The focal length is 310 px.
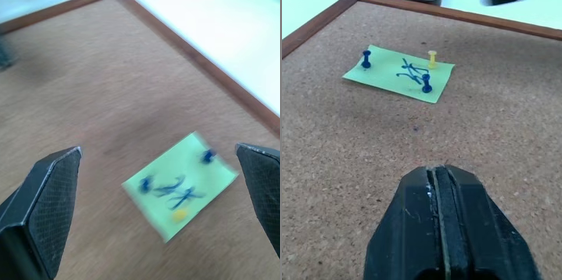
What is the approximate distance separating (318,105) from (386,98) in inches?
1.83

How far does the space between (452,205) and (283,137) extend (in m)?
0.148

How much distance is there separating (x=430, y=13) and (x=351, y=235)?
0.254 m

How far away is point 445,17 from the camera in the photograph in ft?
1.043

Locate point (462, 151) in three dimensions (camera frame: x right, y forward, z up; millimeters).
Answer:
(24, 186, -8)

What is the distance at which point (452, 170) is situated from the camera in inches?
3.48

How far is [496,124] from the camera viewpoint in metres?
0.205

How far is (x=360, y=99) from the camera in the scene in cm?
21.6

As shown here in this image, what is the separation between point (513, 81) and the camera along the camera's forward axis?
0.241 metres

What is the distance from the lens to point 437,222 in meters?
0.066

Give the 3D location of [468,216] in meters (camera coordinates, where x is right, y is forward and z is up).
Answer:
(0.010, 0.067, -0.017)

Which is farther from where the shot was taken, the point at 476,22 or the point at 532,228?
the point at 476,22

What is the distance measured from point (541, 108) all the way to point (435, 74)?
0.081m

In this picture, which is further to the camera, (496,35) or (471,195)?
(496,35)

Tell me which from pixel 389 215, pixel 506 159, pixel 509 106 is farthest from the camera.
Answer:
pixel 509 106

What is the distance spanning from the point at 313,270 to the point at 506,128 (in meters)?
0.141

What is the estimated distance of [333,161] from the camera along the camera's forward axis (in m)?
0.174

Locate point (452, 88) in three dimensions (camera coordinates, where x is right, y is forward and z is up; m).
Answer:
(0.023, 0.231, 0.038)

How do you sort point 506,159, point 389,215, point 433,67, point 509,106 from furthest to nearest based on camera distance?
point 433,67 → point 509,106 → point 506,159 → point 389,215

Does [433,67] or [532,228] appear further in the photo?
[433,67]

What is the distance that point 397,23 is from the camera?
0.993 ft

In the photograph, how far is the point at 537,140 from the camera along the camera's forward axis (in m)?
0.196

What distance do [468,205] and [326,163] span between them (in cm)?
12.2
